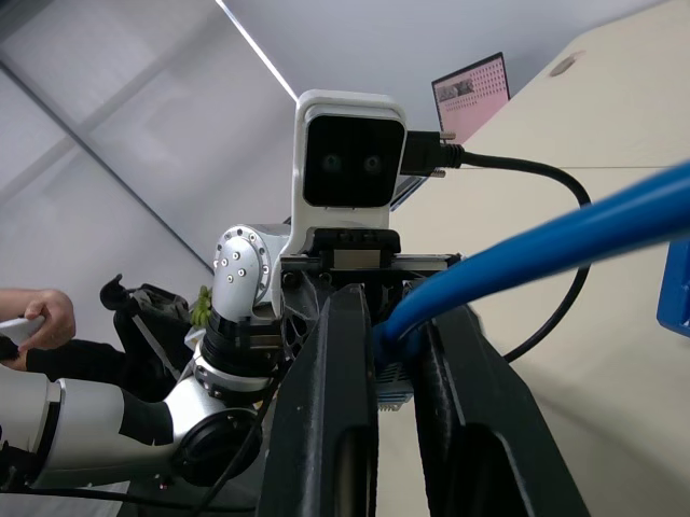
Point (450, 325): less than 0.054 meters from camera?
Options: No | Yes
No
For the log: distance between point (450, 325) and point (197, 438)?
Options: 0.160 meters | 0.294 meters
0.294 meters
I want to know how far point (267, 375) is from the camera.
Options: 0.596 meters | 0.325 meters
0.325 meters
Give me the range from the camera to point (197, 438).
Options: 0.545 meters | 0.310 meters
0.310 meters
the depth at point (465, 372)?
Options: 0.064 meters | 0.008 meters | 0.016 meters | 0.032 meters
0.064 meters
i need the depth for point (406, 161)
Options: 0.090 meters | 0.185 meters | 0.044 meters
0.185 meters
Point (262, 266) is how far from the camera?
Options: 0.552 meters | 0.276 meters
0.276 meters
How far does point (267, 375) sit from point (406, 161)?
Options: 0.303 meters | 0.210 meters
0.210 meters
